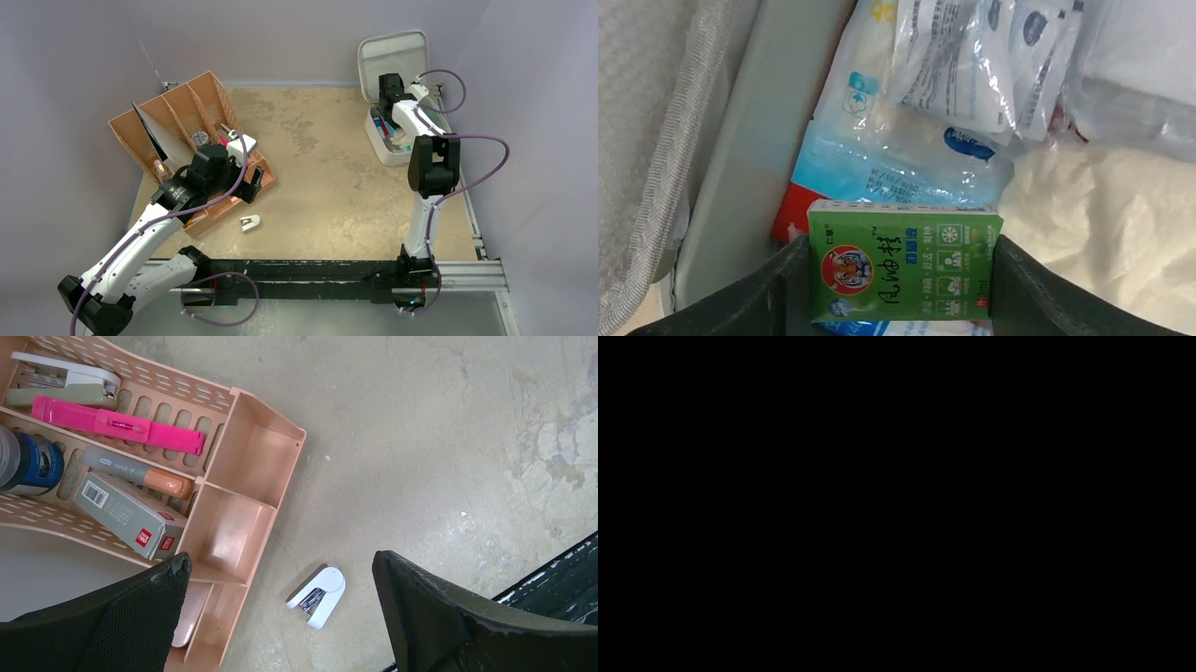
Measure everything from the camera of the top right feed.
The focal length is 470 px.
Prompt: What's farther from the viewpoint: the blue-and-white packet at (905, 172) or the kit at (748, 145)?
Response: the blue-and-white packet

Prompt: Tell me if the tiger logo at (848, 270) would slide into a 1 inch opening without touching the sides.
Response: yes

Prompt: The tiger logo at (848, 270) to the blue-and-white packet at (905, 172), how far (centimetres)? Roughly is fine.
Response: 7 centimetres

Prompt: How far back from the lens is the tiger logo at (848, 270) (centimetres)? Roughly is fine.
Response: 13 centimetres

